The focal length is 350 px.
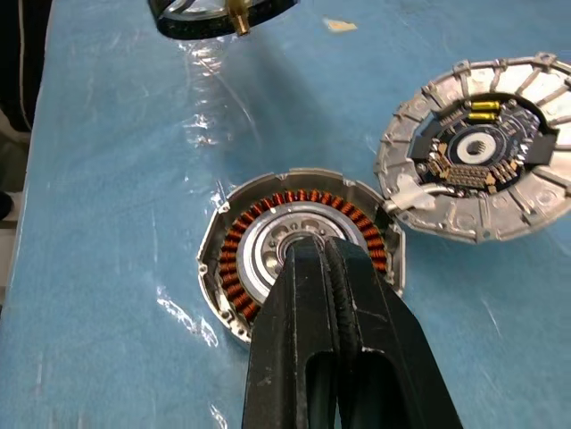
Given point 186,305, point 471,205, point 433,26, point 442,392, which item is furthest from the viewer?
point 433,26

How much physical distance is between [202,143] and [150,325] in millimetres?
139

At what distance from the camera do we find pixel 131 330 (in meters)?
0.185

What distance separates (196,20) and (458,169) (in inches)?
5.49

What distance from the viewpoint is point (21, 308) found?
19.8cm

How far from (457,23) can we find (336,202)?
11.04 inches

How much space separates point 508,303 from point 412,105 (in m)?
0.110

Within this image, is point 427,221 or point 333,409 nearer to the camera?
point 333,409

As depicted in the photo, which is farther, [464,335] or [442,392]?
[464,335]

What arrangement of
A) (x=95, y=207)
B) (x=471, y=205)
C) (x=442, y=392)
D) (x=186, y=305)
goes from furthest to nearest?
(x=95, y=207) → (x=186, y=305) → (x=471, y=205) → (x=442, y=392)

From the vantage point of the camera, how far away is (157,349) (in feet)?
0.585

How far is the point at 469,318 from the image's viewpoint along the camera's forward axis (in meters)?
0.170

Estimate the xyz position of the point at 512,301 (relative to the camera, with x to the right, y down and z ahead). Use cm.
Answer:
(11.5, 4.2, 17.3)

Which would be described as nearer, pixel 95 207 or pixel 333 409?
pixel 333 409

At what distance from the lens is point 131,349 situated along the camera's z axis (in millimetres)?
179

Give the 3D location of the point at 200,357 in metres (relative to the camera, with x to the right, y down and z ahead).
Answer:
(-0.040, 0.070, 0.174)

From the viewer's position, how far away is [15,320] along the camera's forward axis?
19.4 centimetres

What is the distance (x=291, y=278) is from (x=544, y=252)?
0.179 metres

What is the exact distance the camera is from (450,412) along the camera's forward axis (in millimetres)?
53

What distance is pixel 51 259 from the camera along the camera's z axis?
216 millimetres

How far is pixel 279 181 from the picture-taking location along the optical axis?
18.3cm

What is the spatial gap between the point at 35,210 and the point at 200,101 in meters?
0.150

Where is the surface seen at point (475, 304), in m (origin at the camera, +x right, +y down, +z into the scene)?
(0.096, 0.044, 0.174)
